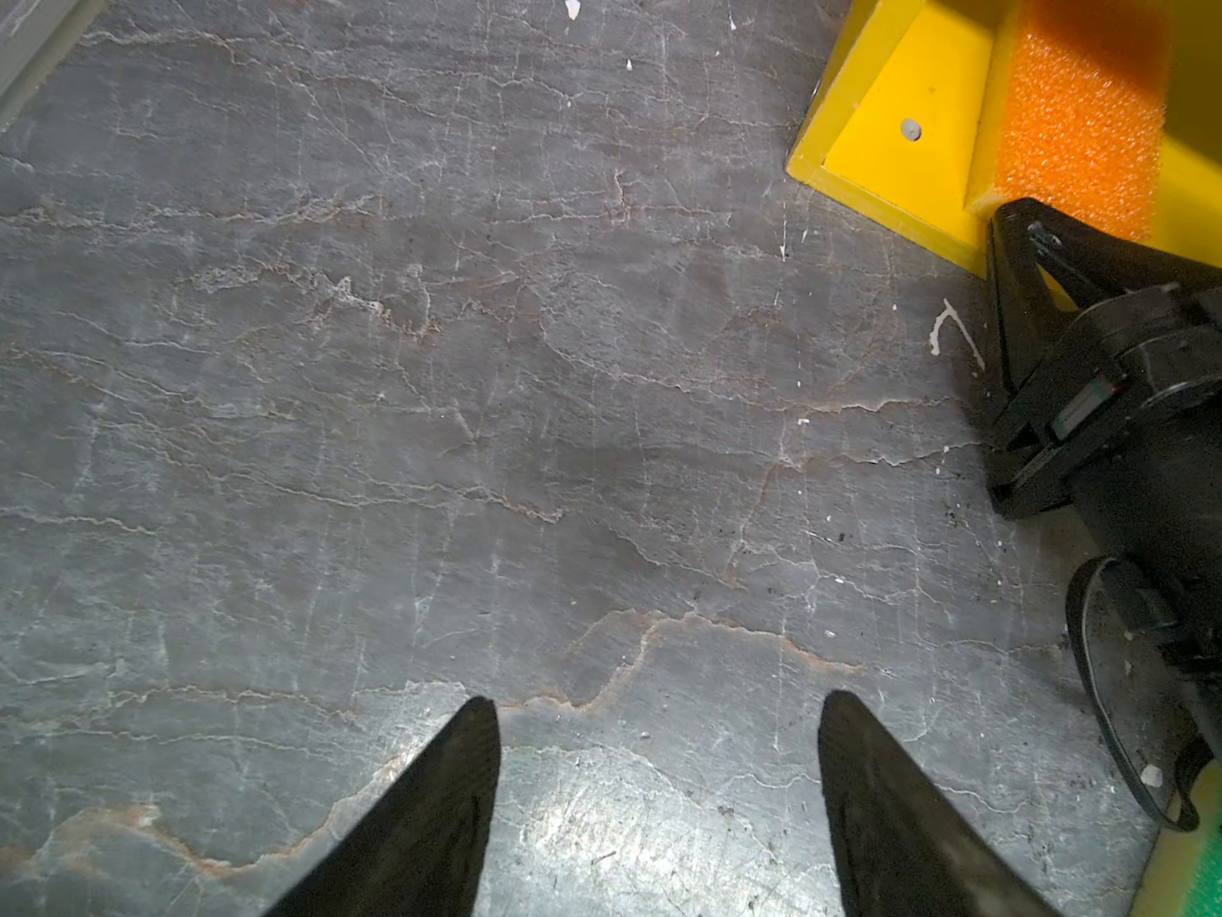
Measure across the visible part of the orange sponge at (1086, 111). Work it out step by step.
Real size ≈ 7.7 cm
Edges: (986, 96), (1163, 124)
Size in the image = √((1163 − 986)² + (124 − 96)²) = 179 px
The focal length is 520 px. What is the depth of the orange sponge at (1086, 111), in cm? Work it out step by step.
Depth = focal length × real size / size in the image = 520 × 7.7 / 179 = 22.4 cm
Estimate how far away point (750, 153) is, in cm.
22.5
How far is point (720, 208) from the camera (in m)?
0.218
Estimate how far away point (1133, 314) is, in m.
0.136
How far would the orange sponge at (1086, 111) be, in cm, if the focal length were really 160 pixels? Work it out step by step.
Depth = focal length × real size / size in the image = 160 × 7.7 / 179 = 6.9 cm
